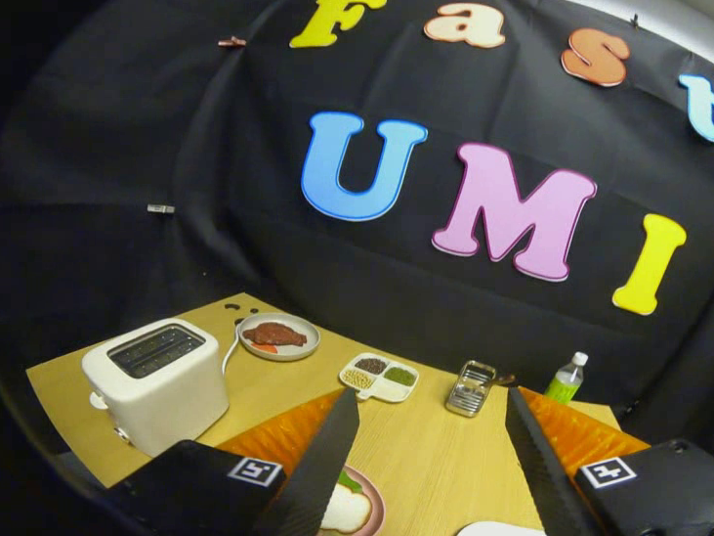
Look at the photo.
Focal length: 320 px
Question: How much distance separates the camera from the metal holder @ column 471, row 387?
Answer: It's about 57.4 cm away.

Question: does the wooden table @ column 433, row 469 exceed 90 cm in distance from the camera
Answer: no

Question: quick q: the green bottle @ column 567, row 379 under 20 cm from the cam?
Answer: no

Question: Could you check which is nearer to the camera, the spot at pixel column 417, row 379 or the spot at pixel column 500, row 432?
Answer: The spot at pixel column 500, row 432 sits closer.

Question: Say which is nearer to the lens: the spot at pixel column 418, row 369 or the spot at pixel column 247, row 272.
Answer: Looks like the spot at pixel column 418, row 369.

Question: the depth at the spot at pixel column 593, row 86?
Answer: The spot at pixel column 593, row 86 sits about 53.5 cm away.

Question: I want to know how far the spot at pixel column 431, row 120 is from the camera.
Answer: The camera is 70.9 cm from the spot at pixel column 431, row 120.

